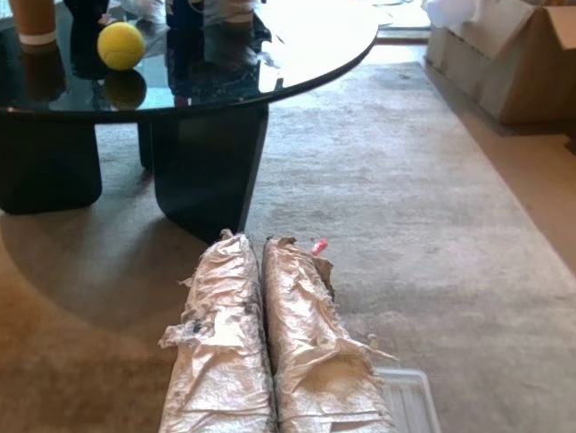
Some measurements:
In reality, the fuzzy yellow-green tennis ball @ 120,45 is 6.7 centimetres wide.
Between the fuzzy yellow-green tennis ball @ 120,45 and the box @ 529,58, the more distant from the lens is the box.
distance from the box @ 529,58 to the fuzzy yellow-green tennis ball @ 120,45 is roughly 130.1 centimetres
